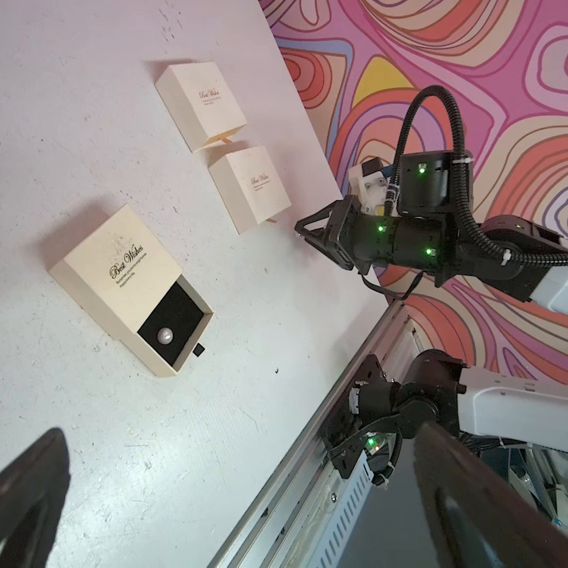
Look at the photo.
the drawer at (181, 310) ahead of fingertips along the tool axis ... 0.212 m
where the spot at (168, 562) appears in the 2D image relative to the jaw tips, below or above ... below
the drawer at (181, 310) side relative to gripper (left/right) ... left
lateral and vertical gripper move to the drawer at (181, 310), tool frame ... left 0.053 m, then down 0.110 m
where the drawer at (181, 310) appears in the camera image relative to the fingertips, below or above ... above
